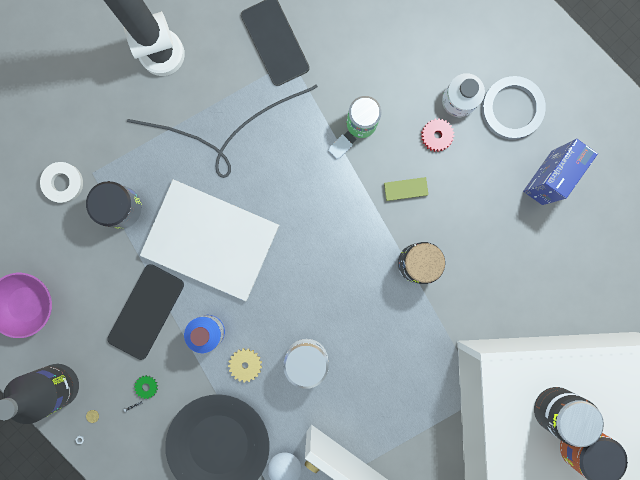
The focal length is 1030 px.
camera range to point (281, 225): 179 cm
the bottle at (39, 394) / the can at (597, 459) distance: 83 cm
closer to viewer the can at (597, 459) vs point (125, 140): The can at (597, 459)
the box at (560, 172) distance from lens: 162 cm
point (286, 144) depth: 179 cm
